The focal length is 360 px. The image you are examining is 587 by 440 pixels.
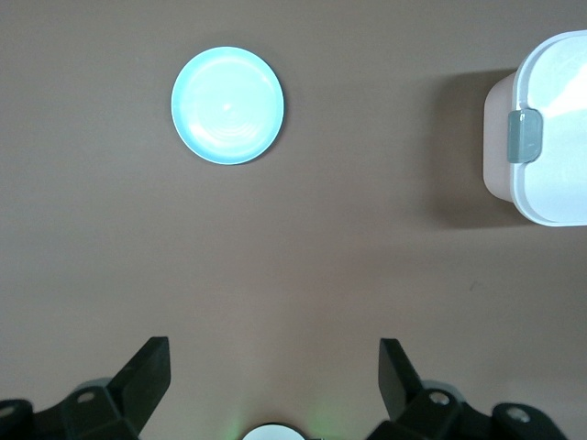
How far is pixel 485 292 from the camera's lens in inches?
25.06

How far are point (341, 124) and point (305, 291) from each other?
30.0cm

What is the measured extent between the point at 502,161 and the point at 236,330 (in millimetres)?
525

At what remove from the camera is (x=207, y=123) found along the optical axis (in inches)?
23.35

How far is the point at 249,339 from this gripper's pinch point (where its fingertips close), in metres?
0.53

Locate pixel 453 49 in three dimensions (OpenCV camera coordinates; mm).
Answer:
(253, -280, 567)

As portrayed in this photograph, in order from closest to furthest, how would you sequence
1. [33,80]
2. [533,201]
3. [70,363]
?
1. [533,201]
2. [33,80]
3. [70,363]

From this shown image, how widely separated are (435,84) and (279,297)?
450mm

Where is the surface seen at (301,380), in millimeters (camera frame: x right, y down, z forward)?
(9, 300, 678)

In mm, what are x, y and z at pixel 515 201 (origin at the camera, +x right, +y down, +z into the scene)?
(290, -30, 468)

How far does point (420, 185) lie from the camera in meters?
0.61

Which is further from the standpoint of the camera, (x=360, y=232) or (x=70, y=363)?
(x=70, y=363)

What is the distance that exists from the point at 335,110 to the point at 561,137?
0.32 meters

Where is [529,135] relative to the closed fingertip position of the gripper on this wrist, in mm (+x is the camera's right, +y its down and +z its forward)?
(301, -173, 274)

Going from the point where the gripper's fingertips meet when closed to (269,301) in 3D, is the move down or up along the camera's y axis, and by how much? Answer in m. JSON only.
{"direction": "down", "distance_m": 0.079}

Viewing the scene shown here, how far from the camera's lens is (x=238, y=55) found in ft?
1.86

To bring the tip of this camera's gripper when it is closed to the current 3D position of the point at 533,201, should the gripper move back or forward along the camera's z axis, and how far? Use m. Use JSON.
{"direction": "forward", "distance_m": 0.291}

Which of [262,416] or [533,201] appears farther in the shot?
[262,416]

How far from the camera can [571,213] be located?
18.02 inches

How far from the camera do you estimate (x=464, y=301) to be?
2.101ft

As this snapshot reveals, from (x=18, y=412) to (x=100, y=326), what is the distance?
66.2cm

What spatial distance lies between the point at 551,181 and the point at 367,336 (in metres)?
0.39

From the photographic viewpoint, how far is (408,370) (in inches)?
4.82

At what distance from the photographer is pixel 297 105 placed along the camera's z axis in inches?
23.21

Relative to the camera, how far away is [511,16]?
556 mm

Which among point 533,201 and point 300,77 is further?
point 300,77

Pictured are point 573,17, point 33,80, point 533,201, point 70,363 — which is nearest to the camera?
point 533,201
